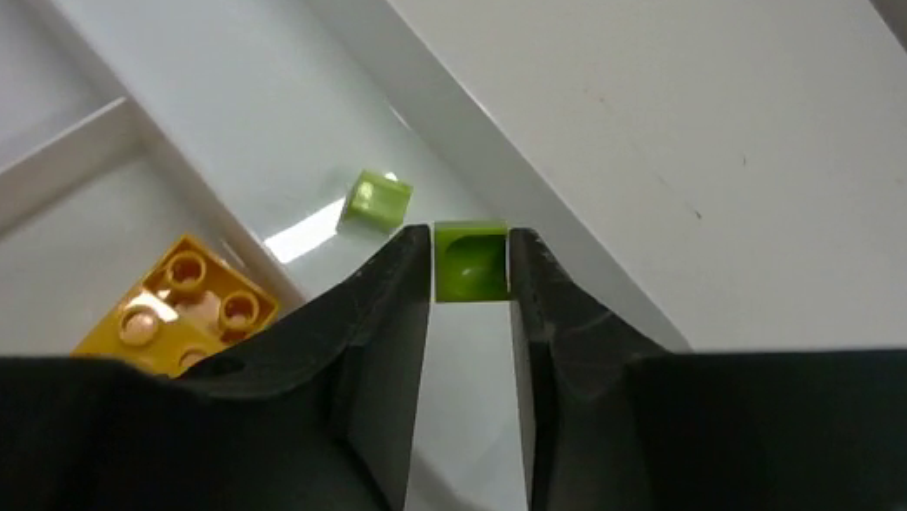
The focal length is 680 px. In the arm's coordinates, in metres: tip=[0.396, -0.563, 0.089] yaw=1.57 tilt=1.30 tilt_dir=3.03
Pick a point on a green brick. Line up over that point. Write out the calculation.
Green brick: pixel (471, 249)
Going straight down, the gripper lands at: (478, 241)
Offset right in the picture ≈ -0.002 m
Offset up in the picture ≈ -0.002 m
Picture right, in the arm's axes = (cos(yaw), sin(yaw)) = (cos(1.57), sin(1.57)) = (0.001, 1.000)
Picture up, in the arm's axes = (-sin(yaw), cos(yaw)) = (-1.000, 0.001)
Move = offset right × picture right + offset up × picture up = -0.002 × (0.001, 1.000) + (-0.002) × (-1.000, 0.001) = (0.002, -0.002) m
Target = tip + move = (0.396, -0.563) + (0.002, -0.002) = (0.398, -0.565) m
Distance to move = √(0.002² + (-0.002)²) = 0.003 m
Lined up already (within 0.02 m)? 0.003 < 0.02, so yes
